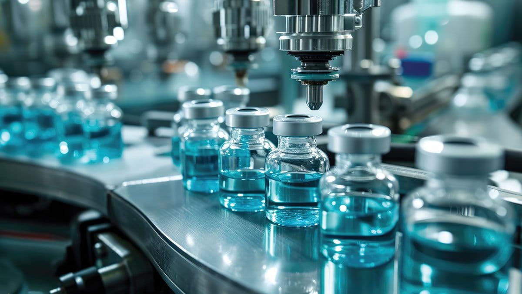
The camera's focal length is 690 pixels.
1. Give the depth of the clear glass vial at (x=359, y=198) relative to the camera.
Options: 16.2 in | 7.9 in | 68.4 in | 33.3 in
7.9 in
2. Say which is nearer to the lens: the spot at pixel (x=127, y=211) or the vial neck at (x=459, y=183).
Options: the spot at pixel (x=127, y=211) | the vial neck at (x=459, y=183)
the vial neck at (x=459, y=183)
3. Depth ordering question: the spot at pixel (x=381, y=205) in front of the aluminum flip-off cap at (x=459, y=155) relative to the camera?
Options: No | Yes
No
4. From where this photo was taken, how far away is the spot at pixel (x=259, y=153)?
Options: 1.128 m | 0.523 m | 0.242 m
0.242 m
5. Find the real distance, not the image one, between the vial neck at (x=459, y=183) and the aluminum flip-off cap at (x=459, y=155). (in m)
0.012 m.
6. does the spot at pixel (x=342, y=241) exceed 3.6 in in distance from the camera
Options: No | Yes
Yes
